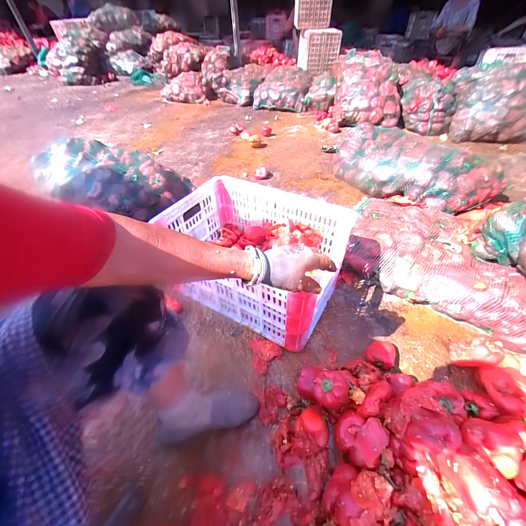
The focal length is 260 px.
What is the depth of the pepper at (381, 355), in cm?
72.2
